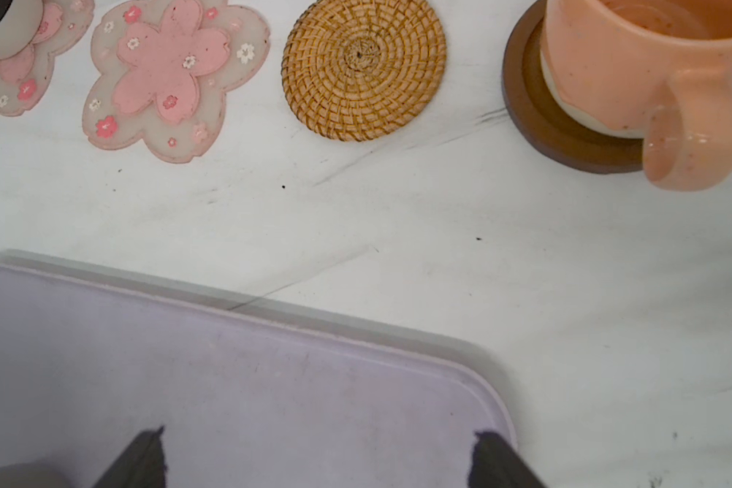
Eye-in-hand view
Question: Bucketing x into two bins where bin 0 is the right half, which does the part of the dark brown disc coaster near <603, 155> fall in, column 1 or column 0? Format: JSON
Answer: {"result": "column 0"}

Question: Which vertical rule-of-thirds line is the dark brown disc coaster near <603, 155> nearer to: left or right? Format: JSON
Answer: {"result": "right"}

